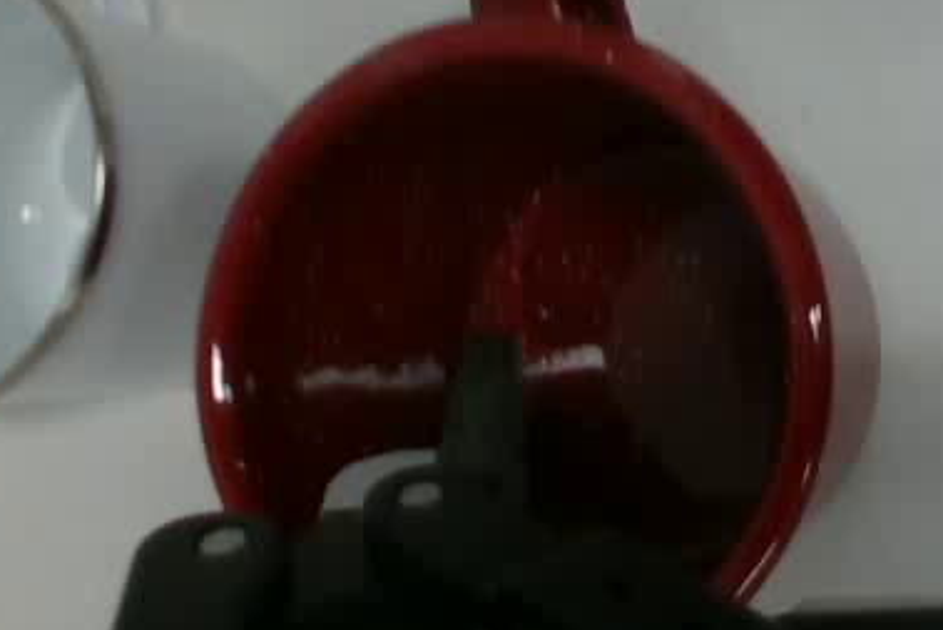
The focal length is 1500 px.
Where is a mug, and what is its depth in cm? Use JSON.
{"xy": [516, 170], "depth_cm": 28.4}
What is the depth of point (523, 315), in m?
0.302
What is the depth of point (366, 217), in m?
0.254
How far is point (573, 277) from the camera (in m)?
0.301
